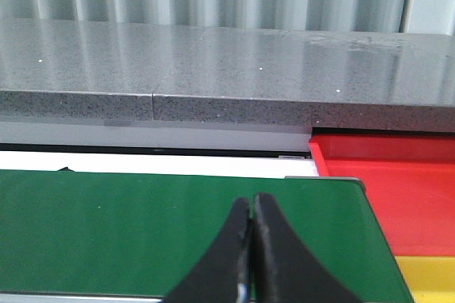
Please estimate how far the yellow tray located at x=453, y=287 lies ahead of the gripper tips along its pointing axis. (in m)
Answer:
0.172m
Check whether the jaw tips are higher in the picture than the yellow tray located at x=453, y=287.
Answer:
yes
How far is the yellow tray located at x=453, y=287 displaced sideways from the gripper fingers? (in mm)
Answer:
right 171mm
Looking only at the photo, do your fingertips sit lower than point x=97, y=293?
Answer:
no
